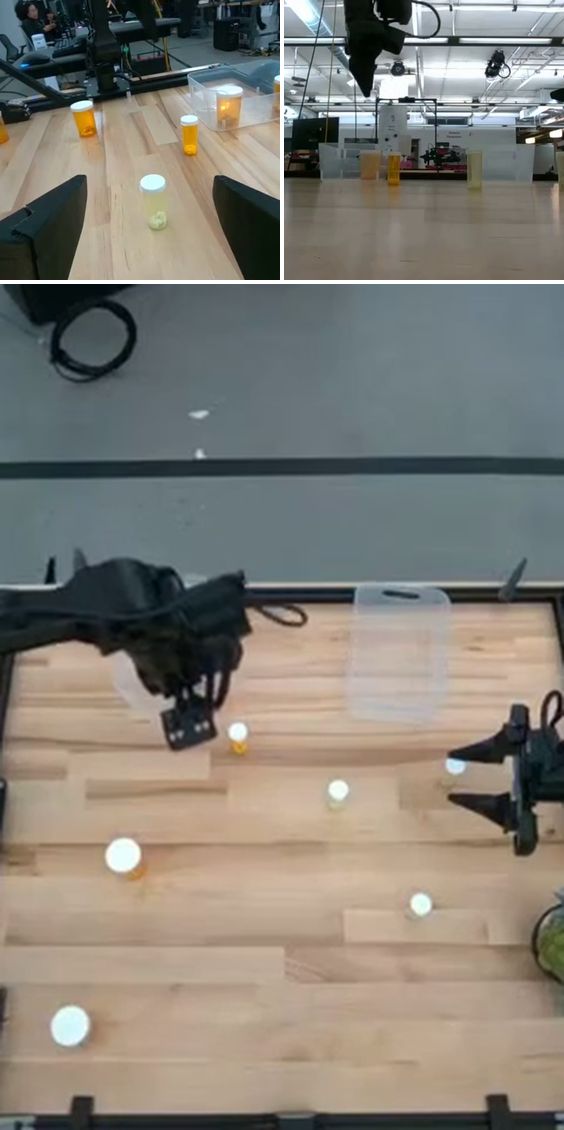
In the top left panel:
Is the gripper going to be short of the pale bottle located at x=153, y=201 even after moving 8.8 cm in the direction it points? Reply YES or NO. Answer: YES
